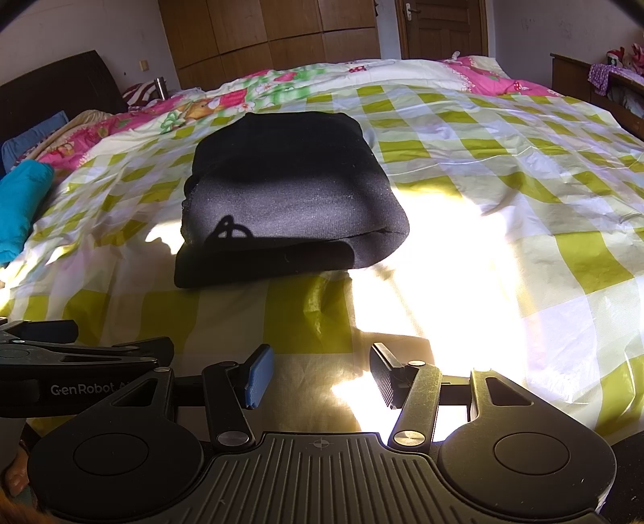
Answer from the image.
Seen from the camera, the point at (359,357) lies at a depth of 164 mm.
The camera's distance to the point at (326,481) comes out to 45 mm.
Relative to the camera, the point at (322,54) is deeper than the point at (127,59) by 546 mm.
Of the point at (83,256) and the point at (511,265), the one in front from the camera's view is the point at (511,265).
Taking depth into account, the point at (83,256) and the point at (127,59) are 2063 mm apart.
